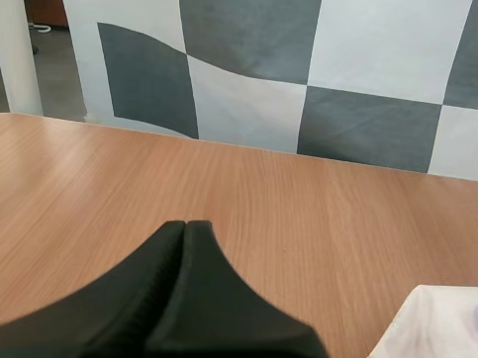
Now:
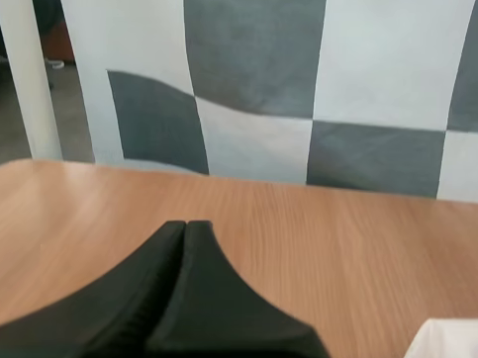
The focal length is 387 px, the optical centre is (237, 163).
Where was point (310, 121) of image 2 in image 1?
[304, 86]
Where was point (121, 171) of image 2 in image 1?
[105, 129]
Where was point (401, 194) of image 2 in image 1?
[392, 167]
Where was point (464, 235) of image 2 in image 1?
[454, 210]
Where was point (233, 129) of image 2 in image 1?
[224, 91]
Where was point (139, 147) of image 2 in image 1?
[128, 105]
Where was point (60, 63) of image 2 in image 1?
[47, 28]
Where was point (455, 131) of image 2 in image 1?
[451, 105]
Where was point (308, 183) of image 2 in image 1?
[298, 151]
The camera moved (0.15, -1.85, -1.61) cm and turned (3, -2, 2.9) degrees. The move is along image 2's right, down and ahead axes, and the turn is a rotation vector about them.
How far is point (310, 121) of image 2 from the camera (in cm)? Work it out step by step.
Same point in image 1: (304, 86)
Lens distortion: small
Corrected for the turn = (304, 86) rotated by (-3, 2, -2.9) degrees = (314, 103)
Disparity in y = 103 - 121 = -18 px
Pixels from centre = 103 - 163 = -60 px
Depth = (focal length * move down - pixels from centre * move ahead) / disparity = (387 * (-1.85) - (-60) * (-1.61)) / (-18) = (-715.95 - 96.6) / (-18) = -812.55 / (-18) = 45.1 cm
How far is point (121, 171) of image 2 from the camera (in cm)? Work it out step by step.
Same point in image 1: (105, 129)
Lens distortion: small
Corrected for the turn = (105, 129) rotated by (-3, 2, -2.9) degrees = (119, 156)
Disparity in y = 156 - 171 = -15 px
Pixels from centre = 156 - 163 = -7 px
Depth = (focal length * move down - pixels from centre * move ahead) / disparity = (387 * (-1.85) - (-7) * (-1.61)) / (-15) = (-715.95 - 11.27) / (-15) = -727.22 / (-15) = 48.5 cm
